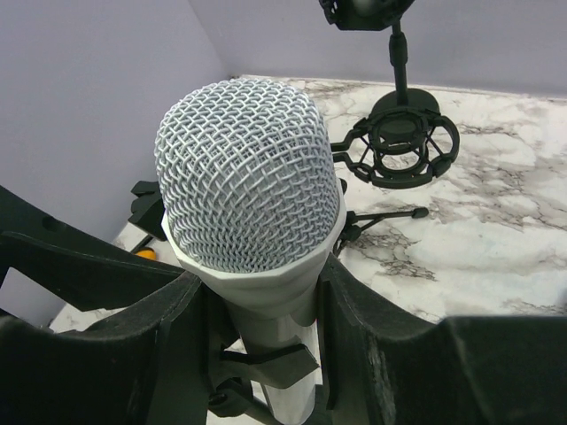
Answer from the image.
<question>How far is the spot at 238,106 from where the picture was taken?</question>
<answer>I'd estimate 8.6 centimeters.</answer>
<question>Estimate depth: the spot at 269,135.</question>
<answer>That's 8.1 centimeters.</answer>
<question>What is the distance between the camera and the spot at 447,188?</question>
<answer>Close to 48.6 centimeters.</answer>
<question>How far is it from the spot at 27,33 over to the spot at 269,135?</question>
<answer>Best guess: 62.8 centimeters.</answer>
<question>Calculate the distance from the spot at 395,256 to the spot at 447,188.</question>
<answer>About 12.6 centimeters.</answer>
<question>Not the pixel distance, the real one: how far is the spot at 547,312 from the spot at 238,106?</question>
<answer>I'd say 42.7 centimeters.</answer>
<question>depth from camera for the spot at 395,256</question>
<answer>Maybe 45.9 centimeters.</answer>
